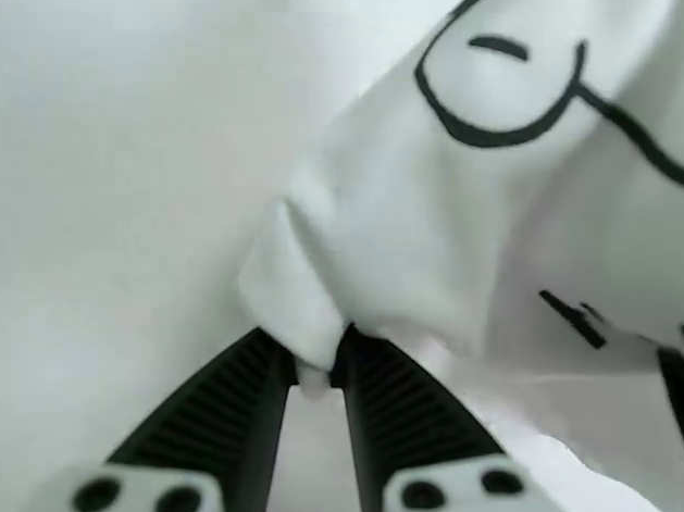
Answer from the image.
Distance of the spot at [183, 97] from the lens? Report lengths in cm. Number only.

19.4

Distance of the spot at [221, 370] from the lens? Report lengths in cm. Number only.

10.6

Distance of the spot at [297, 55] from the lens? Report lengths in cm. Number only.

19.7

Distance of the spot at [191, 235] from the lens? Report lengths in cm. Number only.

20.0

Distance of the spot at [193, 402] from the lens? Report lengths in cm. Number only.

9.6

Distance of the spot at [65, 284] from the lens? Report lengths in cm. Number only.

19.8

